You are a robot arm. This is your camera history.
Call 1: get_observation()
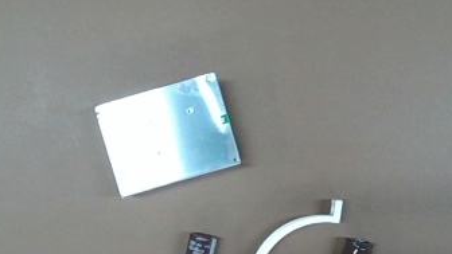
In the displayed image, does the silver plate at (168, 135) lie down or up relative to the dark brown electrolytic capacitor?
up
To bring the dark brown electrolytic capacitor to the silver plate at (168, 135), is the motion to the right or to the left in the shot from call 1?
left
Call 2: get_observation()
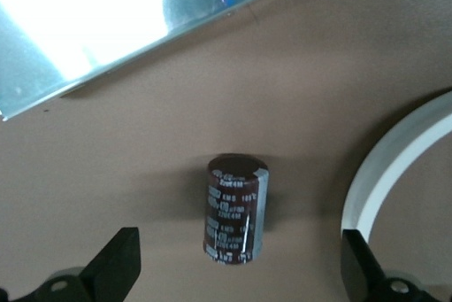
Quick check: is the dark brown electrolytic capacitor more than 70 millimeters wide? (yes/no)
no
